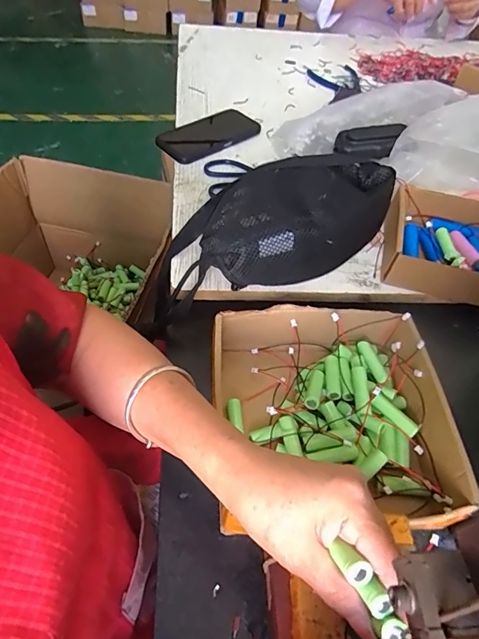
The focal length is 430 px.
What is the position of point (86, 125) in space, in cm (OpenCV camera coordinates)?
(-85.6, -108.3, 234.8)

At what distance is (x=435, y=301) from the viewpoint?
53.7cm

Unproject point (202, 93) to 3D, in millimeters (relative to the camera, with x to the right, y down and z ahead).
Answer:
(-70, -422, 797)

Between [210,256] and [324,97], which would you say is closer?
[210,256]

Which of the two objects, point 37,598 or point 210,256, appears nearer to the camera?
point 37,598

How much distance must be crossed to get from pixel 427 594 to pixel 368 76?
3.190ft

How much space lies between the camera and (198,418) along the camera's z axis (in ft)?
0.929

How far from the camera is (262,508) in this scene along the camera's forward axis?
241 millimetres

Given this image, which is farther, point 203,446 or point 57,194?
point 57,194

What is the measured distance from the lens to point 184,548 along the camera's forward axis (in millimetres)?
356

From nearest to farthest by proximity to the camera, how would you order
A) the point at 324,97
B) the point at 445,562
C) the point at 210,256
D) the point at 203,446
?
the point at 445,562 < the point at 203,446 < the point at 210,256 < the point at 324,97

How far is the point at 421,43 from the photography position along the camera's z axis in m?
1.082

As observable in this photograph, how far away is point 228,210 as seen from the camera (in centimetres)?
50.2

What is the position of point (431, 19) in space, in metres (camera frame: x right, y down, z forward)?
(0.486, -0.763, 1.118)

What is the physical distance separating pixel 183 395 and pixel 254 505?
9.2cm

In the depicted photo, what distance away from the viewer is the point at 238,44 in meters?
0.989

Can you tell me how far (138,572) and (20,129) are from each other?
248.3cm

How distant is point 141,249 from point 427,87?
570 mm

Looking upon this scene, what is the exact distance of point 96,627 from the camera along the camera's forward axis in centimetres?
31.0

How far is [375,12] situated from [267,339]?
1124mm

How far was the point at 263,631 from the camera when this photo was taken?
1.065 feet

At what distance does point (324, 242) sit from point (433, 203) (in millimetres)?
194

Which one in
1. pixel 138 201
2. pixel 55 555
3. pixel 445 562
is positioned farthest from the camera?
pixel 138 201
